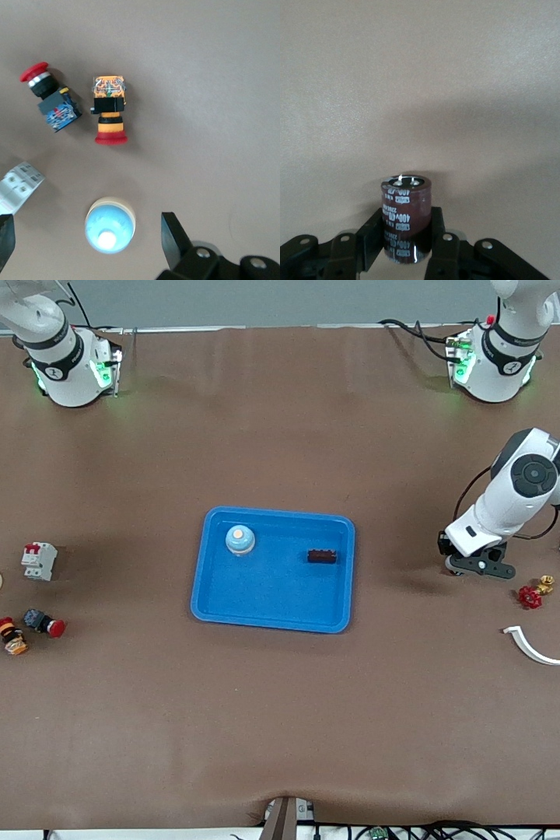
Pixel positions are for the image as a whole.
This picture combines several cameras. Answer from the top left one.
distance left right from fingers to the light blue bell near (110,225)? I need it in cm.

right by 1.9

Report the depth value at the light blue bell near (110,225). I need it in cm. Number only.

29.1

